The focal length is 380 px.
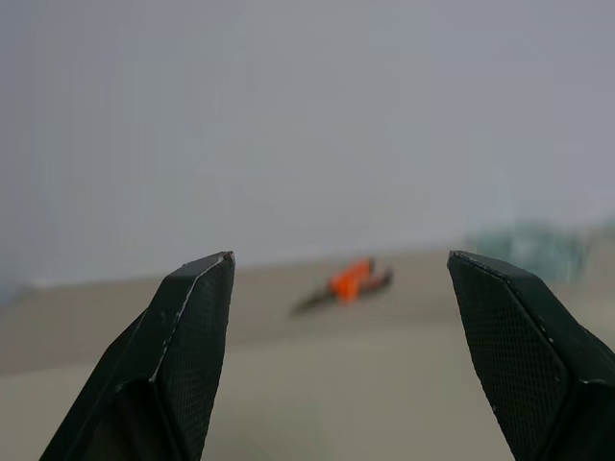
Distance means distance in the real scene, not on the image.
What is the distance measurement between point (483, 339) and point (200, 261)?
0.067 m

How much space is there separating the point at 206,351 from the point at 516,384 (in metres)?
0.060

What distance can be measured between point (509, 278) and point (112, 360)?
0.074 metres

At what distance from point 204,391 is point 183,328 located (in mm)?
17

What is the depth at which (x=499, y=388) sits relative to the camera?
77mm

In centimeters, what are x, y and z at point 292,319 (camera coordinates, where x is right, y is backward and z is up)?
(-2.0, -47.4, -10.7)

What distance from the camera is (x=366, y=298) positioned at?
510 millimetres

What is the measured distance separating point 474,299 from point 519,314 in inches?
0.78

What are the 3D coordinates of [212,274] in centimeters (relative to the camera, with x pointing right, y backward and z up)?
(-2.2, -8.6, -0.9)

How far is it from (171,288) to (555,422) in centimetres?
7.0

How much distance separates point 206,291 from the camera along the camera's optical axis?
8.0 cm

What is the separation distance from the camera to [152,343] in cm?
6.2

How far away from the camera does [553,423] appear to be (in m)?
0.061

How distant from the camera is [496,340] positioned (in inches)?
3.06

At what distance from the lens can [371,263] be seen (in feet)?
1.996

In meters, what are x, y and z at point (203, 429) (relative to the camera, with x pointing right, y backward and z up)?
(-0.021, -0.074, -0.038)

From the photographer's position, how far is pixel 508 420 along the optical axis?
7.3 cm

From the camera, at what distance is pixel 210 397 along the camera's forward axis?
8.0 centimetres
